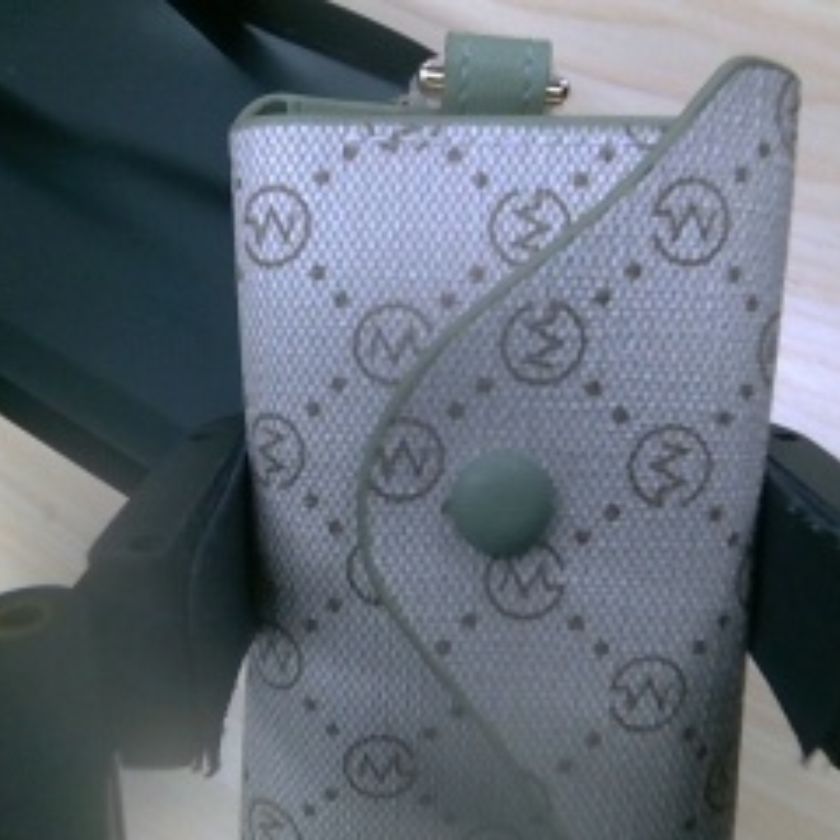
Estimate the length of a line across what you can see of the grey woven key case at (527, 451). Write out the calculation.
Physical size: about 5.4 cm
Edges: (251, 456), (765, 448)
Apparent size = sqrt((765 - 251)^2 + (456 - 448)^2) = 514 px
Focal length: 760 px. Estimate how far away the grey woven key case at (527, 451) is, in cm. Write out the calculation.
Distance = focal length * physical size / apparent size = 760 * 5.4 / 514 = 8.0 cm
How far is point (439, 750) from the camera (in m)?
0.082
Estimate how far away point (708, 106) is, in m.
0.069
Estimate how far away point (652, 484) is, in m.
0.076
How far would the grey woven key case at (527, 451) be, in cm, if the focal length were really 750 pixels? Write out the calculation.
Distance = focal length * physical size / apparent size = 750 * 5.4 / 514 = 7.9 cm
